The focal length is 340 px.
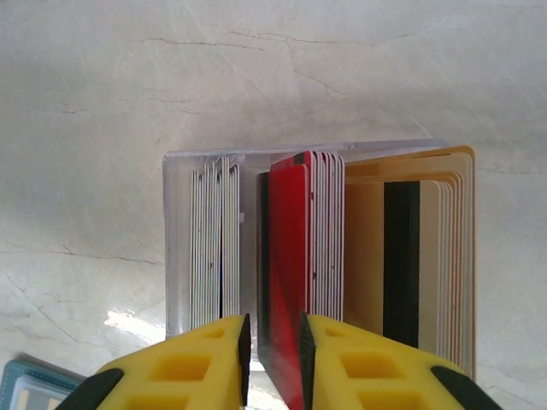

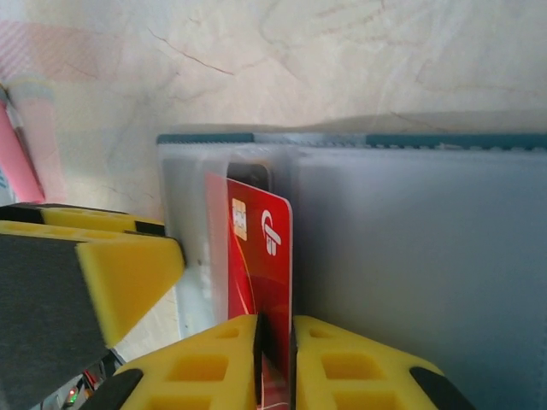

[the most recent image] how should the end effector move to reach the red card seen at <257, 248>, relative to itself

It's 0.005 m left, 0.023 m up and 0.008 m forward.

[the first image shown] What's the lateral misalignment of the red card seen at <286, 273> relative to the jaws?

0.004 m right or so.

